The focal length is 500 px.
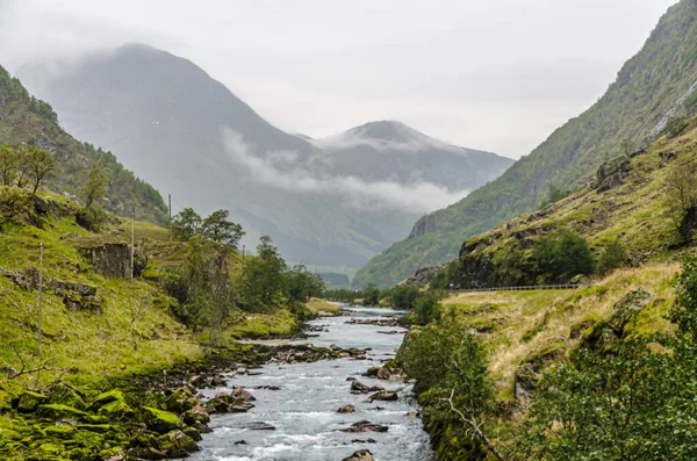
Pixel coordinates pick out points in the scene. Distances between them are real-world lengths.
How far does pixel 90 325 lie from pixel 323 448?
44.5 m

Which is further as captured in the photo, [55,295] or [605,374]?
[55,295]

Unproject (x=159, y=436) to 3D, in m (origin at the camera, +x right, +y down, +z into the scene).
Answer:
(-14.31, 15.58, 37.97)

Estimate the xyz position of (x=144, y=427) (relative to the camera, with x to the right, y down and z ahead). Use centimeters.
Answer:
(-1577, 1527, 3875)

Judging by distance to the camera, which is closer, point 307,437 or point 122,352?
point 307,437

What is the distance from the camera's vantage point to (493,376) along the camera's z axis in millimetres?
39750

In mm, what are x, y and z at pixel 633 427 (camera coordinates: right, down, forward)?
(8258, 5719, 14508)

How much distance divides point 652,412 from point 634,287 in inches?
889

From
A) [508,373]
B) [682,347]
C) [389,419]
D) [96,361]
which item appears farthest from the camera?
[96,361]

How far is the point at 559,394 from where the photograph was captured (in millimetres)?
17484

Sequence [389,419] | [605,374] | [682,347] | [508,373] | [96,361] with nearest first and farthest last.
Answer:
1. [682,347]
2. [605,374]
3. [508,373]
4. [389,419]
5. [96,361]

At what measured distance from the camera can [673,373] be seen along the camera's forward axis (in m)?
14.3

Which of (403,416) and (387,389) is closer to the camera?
(403,416)

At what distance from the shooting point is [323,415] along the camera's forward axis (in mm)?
50219

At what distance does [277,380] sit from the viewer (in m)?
68.0

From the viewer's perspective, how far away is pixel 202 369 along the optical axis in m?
70.3

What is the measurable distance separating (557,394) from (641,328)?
12657 mm

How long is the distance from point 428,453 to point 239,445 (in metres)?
14.8

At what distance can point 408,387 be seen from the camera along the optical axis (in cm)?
6075

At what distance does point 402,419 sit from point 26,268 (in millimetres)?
54245

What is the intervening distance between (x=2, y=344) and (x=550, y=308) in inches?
2162

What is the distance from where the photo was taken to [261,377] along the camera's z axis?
69.4 meters

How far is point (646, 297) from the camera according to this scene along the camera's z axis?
29.9m
